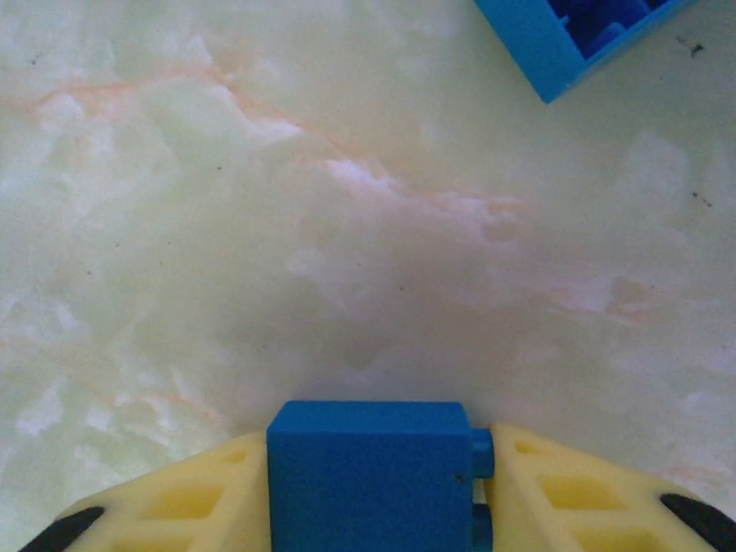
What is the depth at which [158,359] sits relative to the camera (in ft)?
0.330

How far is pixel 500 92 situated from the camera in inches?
3.54

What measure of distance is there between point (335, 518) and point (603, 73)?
0.100 meters

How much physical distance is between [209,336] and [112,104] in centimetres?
5.5

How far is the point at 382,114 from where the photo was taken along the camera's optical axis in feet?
0.303

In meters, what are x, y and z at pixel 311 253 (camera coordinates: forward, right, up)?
(0.096, -0.013, 0.005)

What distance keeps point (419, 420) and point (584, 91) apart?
73 millimetres

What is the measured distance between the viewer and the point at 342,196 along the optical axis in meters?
0.094

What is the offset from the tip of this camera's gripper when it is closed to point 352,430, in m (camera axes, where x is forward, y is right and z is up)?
(-0.011, -0.005, 0.008)

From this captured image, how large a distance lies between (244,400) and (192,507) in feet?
0.097

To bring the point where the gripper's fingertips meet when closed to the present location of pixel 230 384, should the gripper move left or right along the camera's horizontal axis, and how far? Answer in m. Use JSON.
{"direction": "left", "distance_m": 0.033}

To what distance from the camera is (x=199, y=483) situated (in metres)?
0.071

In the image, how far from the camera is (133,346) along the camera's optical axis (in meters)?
0.101

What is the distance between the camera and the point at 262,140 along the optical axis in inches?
3.73

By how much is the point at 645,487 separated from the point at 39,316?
124 mm

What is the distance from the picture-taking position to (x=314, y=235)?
3.76 inches

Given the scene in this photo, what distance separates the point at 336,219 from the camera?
0.095 metres

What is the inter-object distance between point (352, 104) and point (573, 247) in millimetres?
54

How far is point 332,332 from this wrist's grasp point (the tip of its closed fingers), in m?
0.027

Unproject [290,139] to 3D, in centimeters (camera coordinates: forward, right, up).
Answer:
(9.4, -1.7, 2.9)

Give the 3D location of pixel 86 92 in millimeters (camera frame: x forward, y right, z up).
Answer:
(97, -62, 40)
